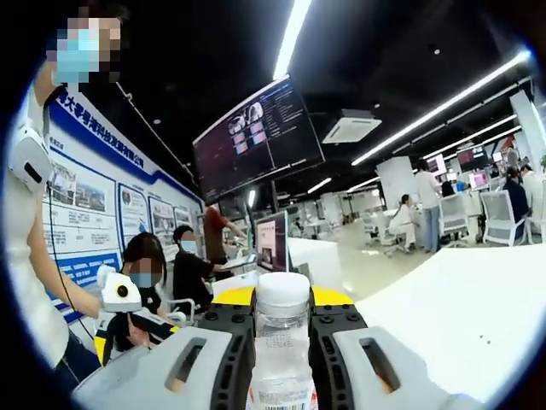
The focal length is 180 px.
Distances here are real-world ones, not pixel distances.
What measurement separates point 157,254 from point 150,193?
2.225 metres

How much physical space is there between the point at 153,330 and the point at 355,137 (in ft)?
12.676

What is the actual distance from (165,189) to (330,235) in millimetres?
4446

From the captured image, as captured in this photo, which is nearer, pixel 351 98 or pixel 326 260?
pixel 326 260

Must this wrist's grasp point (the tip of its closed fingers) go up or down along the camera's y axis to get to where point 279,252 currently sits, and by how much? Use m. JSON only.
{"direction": "down", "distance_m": 0.099}

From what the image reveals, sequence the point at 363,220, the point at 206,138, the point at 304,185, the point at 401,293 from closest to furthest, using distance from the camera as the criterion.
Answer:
the point at 401,293 < the point at 206,138 < the point at 363,220 < the point at 304,185

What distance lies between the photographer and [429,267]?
22.41 inches

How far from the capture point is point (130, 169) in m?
1.656

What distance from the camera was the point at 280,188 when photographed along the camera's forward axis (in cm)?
517.2

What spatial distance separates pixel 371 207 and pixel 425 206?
2.900 meters

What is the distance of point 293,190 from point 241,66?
383.9 centimetres

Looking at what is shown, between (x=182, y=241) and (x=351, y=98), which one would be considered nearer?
(x=182, y=241)

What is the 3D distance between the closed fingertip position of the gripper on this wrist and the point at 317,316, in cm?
5.8

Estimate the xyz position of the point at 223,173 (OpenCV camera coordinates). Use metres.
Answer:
(-0.246, -0.146, 0.731)

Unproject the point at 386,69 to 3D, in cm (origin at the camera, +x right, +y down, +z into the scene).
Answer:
(150.9, -198.6, 166.8)

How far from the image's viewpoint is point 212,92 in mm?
1879

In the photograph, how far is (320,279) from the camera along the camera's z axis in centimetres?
187.8

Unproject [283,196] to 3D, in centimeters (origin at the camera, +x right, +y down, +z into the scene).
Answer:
(5.7, -31.8, 515.2)

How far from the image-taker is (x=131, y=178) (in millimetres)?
1702

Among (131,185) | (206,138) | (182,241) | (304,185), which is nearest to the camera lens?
(206,138)

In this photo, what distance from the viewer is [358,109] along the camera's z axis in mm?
2653

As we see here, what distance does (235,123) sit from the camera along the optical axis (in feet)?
2.148

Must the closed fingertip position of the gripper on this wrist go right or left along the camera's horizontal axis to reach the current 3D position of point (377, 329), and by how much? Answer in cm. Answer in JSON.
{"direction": "right", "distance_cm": 2.7}

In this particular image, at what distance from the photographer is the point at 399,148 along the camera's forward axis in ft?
14.727

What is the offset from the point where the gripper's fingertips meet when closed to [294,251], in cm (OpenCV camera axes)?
(14.2, 45.4, 193.7)

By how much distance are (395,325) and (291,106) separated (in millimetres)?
741

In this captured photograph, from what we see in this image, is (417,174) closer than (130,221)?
No
